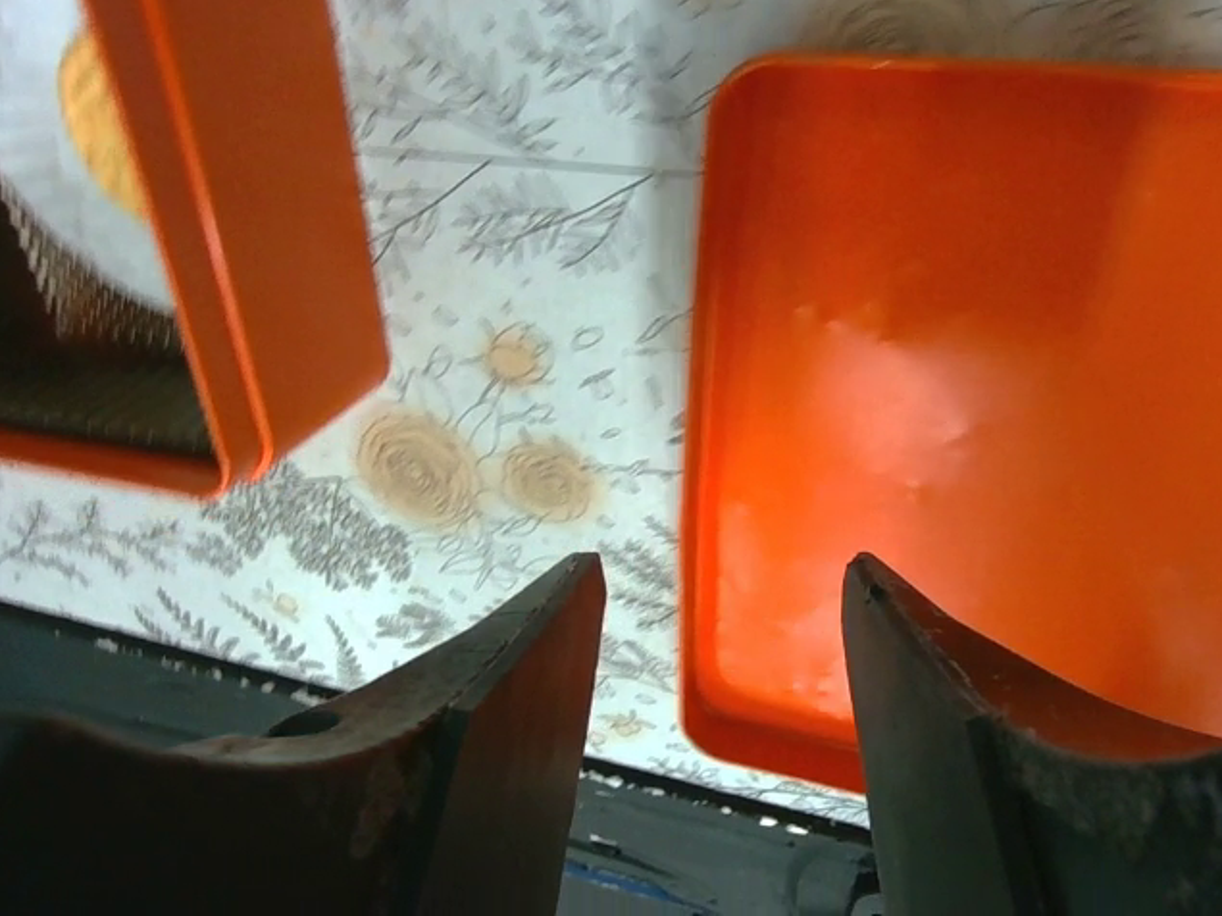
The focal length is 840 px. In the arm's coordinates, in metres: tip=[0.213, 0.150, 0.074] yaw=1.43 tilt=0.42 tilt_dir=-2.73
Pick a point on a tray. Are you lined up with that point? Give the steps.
Tray: at (1115, 310)
Where the gripper would land: (785, 401)
Error right in the image ≈ 0.072 m
Error up in the image ≈ 0.028 m
Image right, in the arm's axes = (cos(yaw), sin(yaw)) = (cos(1.43), sin(1.43)) = (0.140, 0.990)
Image up, in the arm's axes = (-sin(yaw), cos(yaw)) = (-0.990, 0.140)
Move = error right × image right + error up × image up = 0.072 × (0.140, 0.990) + 0.028 × (-0.990, 0.140) = (-0.018, 0.075) m
Target = tip + move = (0.213, 0.150) + (-0.018, 0.075) = (0.195, 0.225) m
Length of the move = √((-0.018)² + 0.075²) = 0.077 m
Lined up (within 0.02 m)? 0.077 ≥ 0.02, so no
